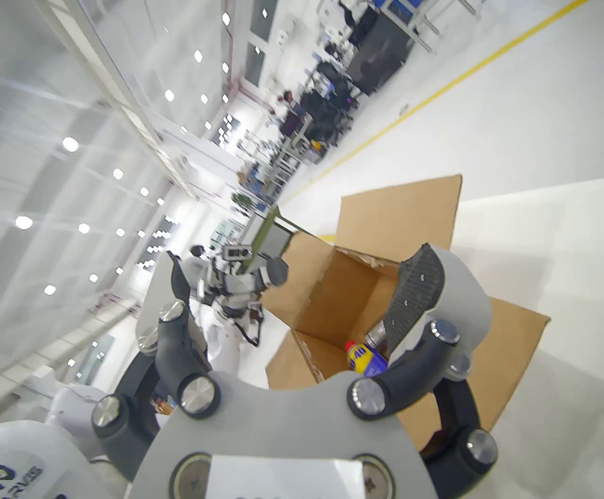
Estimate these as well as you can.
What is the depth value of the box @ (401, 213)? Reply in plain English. The camera is separated from the box @ (401, 213) by 34.1 cm.
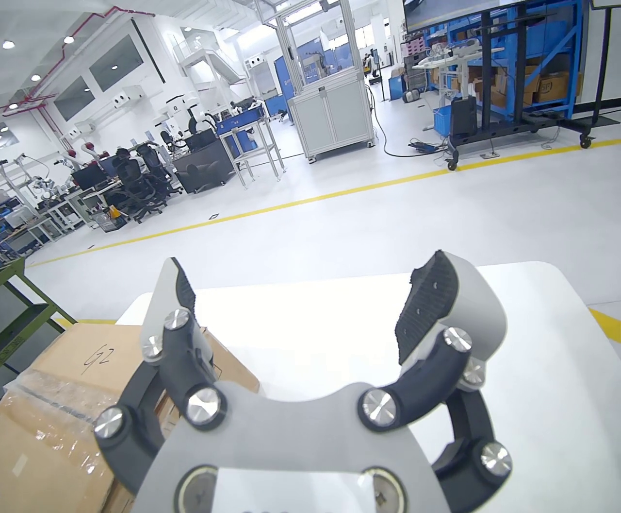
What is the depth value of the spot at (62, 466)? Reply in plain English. The camera is separated from the spot at (62, 466) by 19.3 cm.
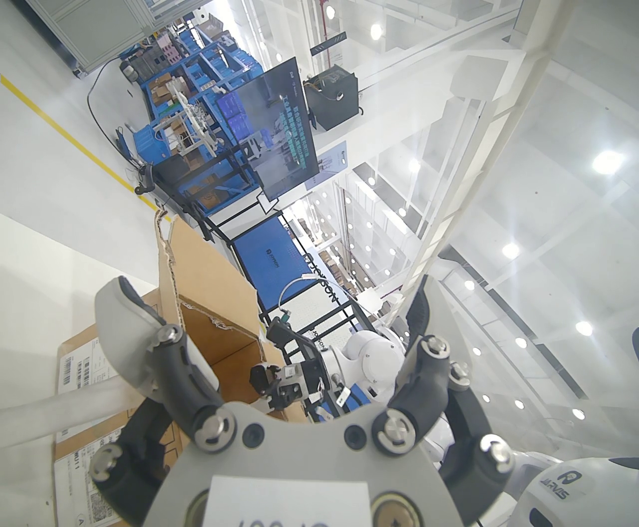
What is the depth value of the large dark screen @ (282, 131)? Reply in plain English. The camera is separated from the large dark screen @ (282, 131) by 259.1 cm.
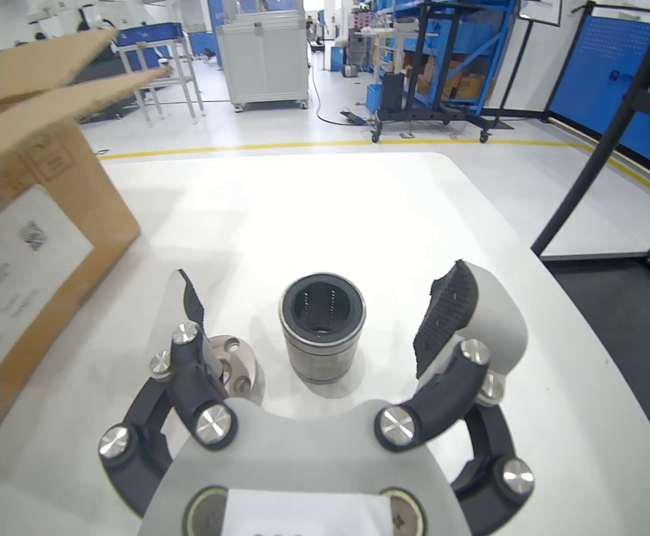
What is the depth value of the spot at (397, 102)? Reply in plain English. The camera is separated from the spot at (397, 102) by 212.1 cm.
